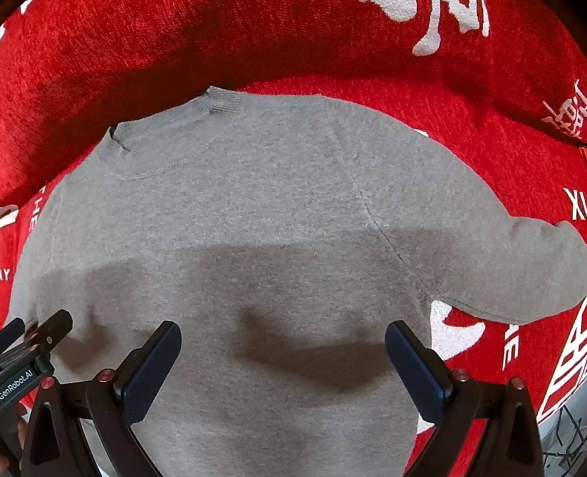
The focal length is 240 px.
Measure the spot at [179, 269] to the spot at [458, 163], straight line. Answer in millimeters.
257mm
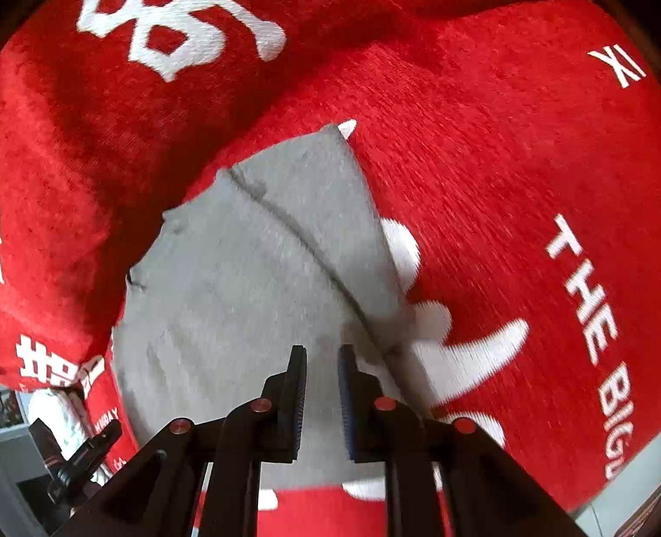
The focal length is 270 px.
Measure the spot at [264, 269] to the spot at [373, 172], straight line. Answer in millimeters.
103mm
